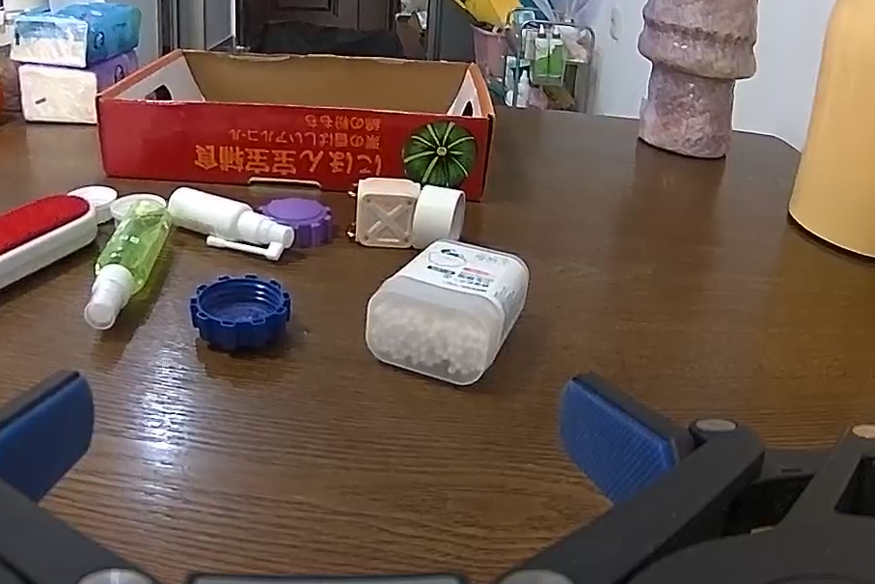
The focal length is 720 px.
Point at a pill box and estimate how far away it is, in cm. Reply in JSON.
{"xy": [446, 310], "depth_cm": 34.6}
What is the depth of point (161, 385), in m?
0.348
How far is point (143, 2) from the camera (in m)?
3.515
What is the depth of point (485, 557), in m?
0.250
